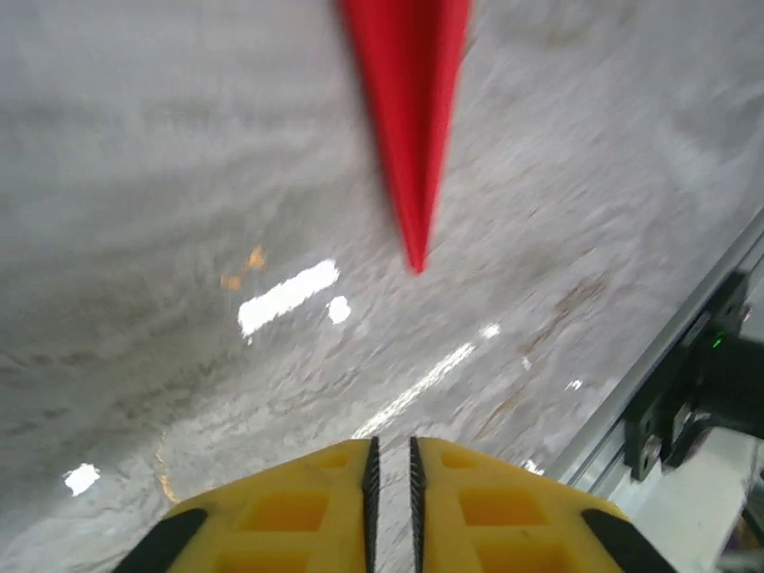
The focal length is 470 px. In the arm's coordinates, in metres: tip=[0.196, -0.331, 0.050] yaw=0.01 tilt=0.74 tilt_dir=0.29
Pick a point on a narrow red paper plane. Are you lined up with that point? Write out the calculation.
Narrow red paper plane: pixel (410, 41)
Going straight down, the gripper lands at: (297, 395)
Gap right in the image ≈ 0.033 m
Gap up in the image ≈ 0.087 m
Image right, in the arm's axes = (cos(yaw), sin(yaw)) = (cos(0.01), sin(0.01)) = (1.000, 0.010)
Image up, in the arm's axes = (-sin(yaw), cos(yaw)) = (-0.010, 1.000)
Move = gap right * image right + gap up * image up = 0.033 * (1.000, 0.010) + 0.087 * (-0.010, 1.000) = (0.032, 0.087) m
Goal = tip + move = (0.196, -0.331) + (0.032, 0.087) = (0.228, -0.244) m
Distance to move = sqrt(0.032^2 + 0.087^2) = 0.093 m
Lined up (within 0.02 m)? 0.093 >= 0.02, so no
